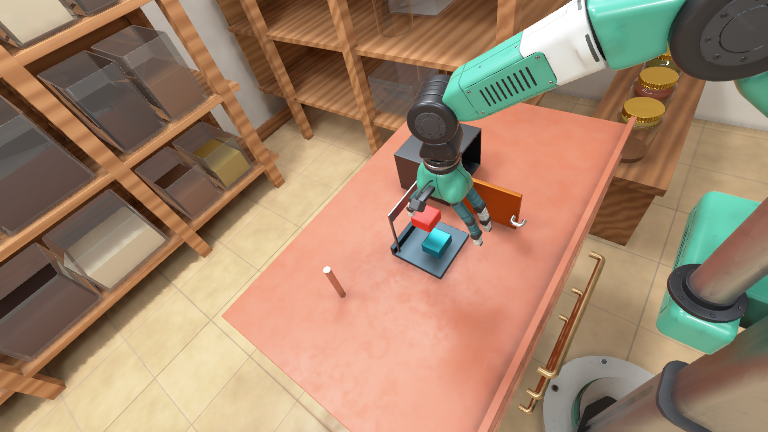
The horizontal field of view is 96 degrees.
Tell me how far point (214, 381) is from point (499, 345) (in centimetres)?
145.9

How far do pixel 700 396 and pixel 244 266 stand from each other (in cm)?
194.8

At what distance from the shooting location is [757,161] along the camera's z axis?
70.07 inches

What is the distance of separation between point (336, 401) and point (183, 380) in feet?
4.416

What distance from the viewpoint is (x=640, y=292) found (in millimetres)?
1492

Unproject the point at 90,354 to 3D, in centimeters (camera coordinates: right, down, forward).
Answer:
(-154.4, 72.9, 183.3)

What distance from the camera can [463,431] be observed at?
24.20 inches

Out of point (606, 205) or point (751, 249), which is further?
point (606, 205)

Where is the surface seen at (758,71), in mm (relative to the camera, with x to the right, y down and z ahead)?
(320, -124, 298)

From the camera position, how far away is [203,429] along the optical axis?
148.9 cm

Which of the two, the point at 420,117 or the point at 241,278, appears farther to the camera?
the point at 241,278

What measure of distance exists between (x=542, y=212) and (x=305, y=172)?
1836 mm

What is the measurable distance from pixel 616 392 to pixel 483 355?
82.5 cm

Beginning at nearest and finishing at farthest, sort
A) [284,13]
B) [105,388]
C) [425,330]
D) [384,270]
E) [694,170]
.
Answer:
[425,330] → [384,270] → [105,388] → [694,170] → [284,13]

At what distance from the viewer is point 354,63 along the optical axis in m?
1.754

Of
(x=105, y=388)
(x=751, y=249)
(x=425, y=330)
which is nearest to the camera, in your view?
(x=751, y=249)

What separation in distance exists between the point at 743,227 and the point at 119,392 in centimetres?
226.2

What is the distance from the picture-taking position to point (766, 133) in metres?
1.876

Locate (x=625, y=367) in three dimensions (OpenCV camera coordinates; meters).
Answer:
(0.896, 0.562, 1.292)

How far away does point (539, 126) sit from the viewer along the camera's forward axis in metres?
1.060

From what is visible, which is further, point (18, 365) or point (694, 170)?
point (694, 170)

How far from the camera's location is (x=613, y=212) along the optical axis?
5.030 feet

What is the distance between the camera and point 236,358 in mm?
1661
